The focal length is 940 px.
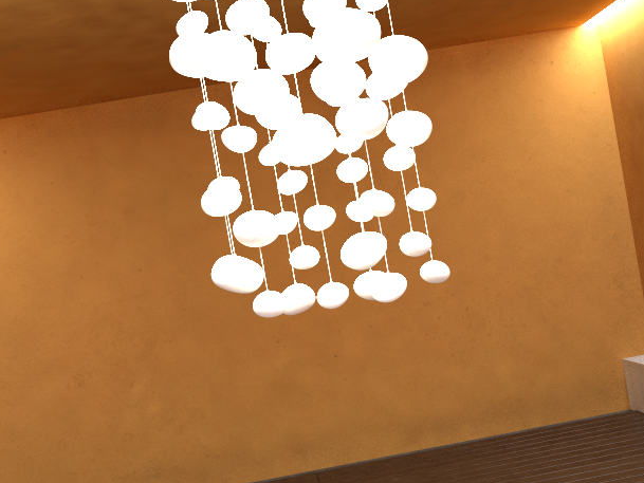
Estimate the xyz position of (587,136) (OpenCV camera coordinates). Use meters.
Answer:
(2.05, -0.81, 7.29)

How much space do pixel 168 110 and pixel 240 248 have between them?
116cm

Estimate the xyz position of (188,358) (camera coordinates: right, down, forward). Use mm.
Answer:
(-1000, 882, 7015)

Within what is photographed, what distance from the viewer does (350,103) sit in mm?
2079

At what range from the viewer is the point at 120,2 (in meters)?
4.63

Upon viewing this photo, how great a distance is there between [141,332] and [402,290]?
17.1ft

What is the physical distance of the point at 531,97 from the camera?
7262 millimetres

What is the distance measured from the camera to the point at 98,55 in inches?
220

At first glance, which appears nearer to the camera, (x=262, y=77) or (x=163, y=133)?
(x=262, y=77)

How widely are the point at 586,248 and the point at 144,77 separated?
3.56 m

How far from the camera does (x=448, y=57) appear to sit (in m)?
7.22

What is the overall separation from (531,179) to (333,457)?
262cm

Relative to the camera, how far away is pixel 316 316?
279 inches

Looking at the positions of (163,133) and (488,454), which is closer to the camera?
(488,454)

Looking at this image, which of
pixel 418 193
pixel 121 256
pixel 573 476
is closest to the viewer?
pixel 418 193

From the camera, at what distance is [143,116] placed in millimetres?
7030

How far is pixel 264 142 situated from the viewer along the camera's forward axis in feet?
23.3

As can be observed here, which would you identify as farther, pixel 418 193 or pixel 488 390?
pixel 488 390

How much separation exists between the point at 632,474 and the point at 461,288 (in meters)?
2.11

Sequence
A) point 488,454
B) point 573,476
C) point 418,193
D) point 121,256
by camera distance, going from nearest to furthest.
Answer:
1. point 418,193
2. point 573,476
3. point 488,454
4. point 121,256

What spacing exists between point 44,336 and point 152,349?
80cm

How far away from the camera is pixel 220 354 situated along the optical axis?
7032 mm

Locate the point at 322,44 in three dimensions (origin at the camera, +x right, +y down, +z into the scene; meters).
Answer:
(0.00, -0.43, 2.06)
